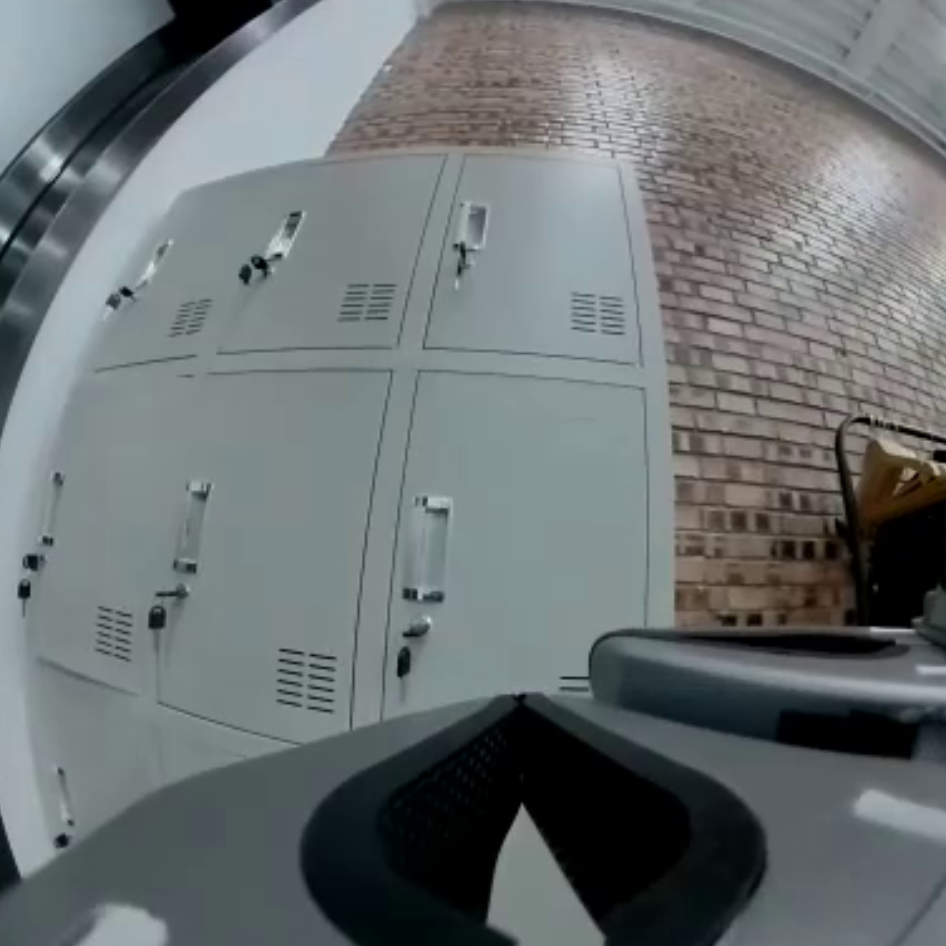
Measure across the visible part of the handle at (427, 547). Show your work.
Real size: about 10.7 cm
Endpoints: (423, 602), (432, 497)
Apparent size = sqrt((432 - 423)^2 + (602 - 497)^2) = 105 px
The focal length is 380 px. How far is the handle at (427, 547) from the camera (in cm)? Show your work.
Distance = focal length * real size / apparent size = 380 * 10.7 / 105 = 38.7 cm
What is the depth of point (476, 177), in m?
0.473
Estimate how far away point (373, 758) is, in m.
0.071
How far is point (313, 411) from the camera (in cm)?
39.7
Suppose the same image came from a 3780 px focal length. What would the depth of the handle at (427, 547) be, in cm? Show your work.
Distance = focal length * real size / apparent size = 3780 * 10.7 / 105 = 385.2 cm
